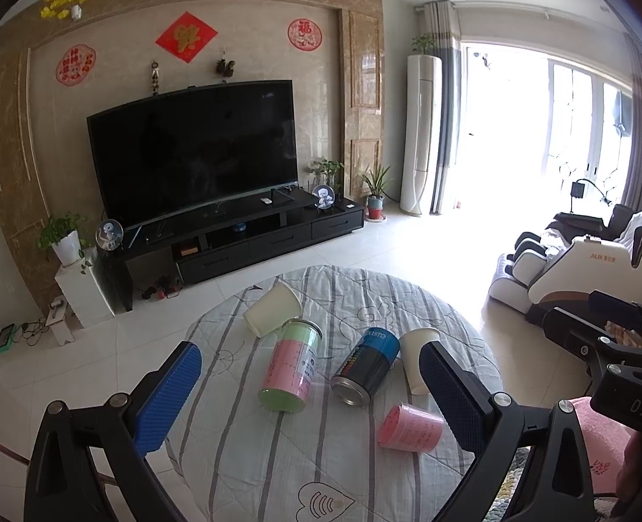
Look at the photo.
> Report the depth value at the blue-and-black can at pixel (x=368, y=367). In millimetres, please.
336
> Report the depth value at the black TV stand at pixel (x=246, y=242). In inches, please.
68.9
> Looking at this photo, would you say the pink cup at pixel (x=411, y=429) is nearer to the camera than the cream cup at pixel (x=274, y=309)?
Yep
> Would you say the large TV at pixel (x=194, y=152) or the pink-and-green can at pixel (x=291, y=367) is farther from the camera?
large TV
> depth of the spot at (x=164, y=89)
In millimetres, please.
1262
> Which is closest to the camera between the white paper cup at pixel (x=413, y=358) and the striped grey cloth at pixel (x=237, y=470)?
striped grey cloth
